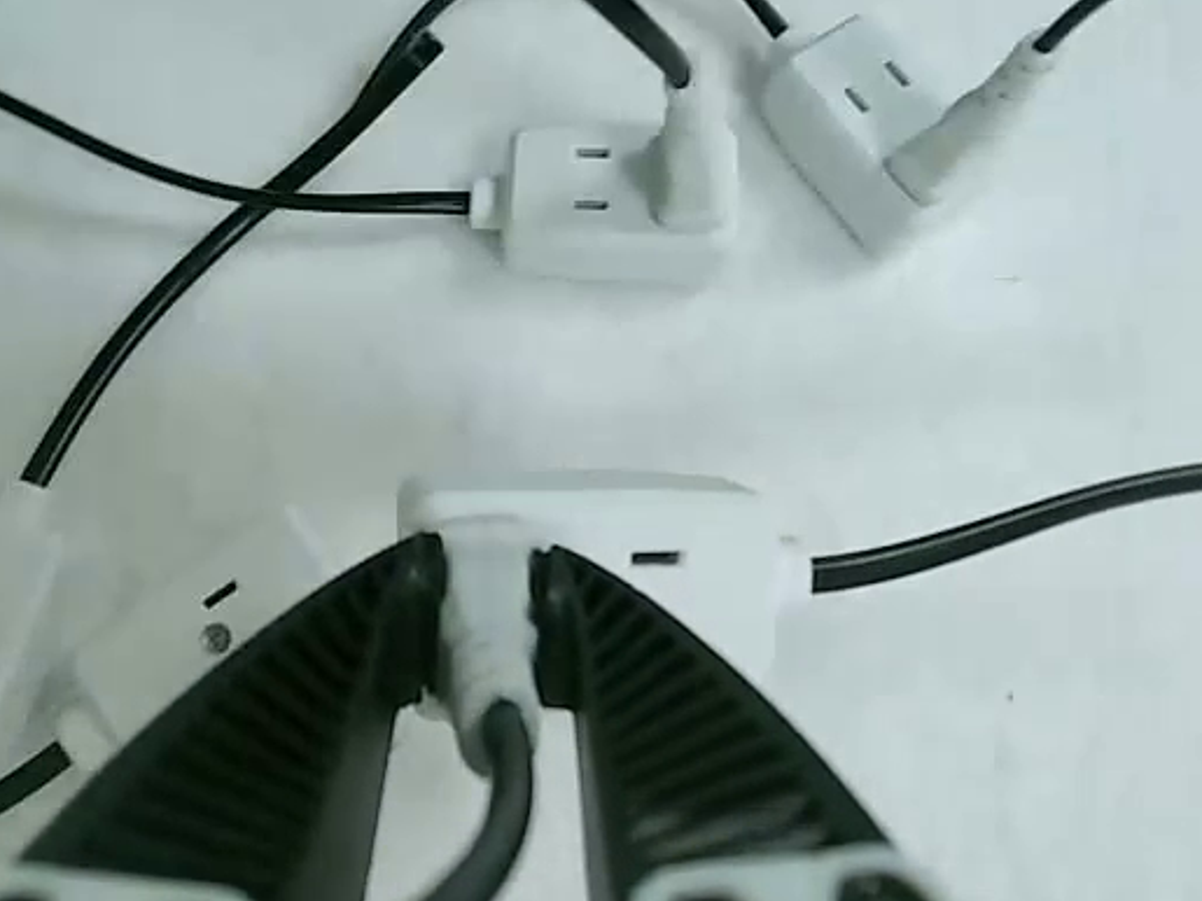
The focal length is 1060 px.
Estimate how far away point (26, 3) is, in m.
0.253
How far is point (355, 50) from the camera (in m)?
0.253
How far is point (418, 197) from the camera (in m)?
0.234
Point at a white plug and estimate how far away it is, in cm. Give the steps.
Pixel: (605, 201)
Endpoints: (477, 182), (736, 182)
Size in pixels = 736 - 477 = 259 px
Real size ≈ 5.6 cm
Depth = focal length * real size / size in pixels = 1060 * 5.6 / 259 = 22.9 cm
